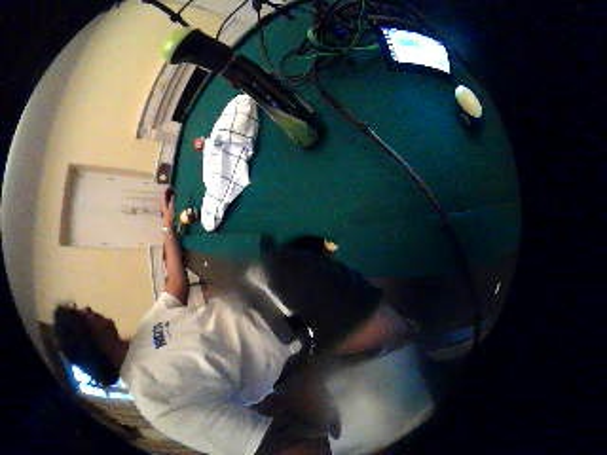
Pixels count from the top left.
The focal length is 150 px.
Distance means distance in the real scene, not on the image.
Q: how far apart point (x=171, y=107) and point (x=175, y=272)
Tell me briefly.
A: The Euclidean distance from point (x=171, y=107) to point (x=175, y=272) measures 127.3 in.
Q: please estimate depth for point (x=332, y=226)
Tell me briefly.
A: The depth of point (x=332, y=226) is 7.6 in.
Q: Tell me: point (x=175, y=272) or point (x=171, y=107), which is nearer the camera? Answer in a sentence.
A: Between point (x=171, y=107) and point (x=175, y=272), the nearer to the camera turns out to be point (x=175, y=272).
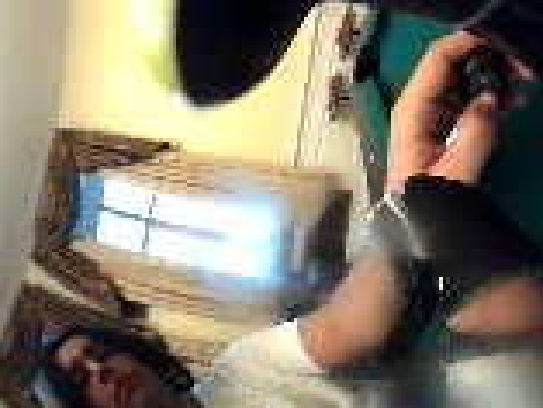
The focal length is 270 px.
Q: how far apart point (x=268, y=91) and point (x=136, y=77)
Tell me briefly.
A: The Euclidean distance from point (x=268, y=91) to point (x=136, y=77) measures 54.0 in.
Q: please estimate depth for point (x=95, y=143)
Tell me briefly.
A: The depth of point (x=95, y=143) is 97.2 in.
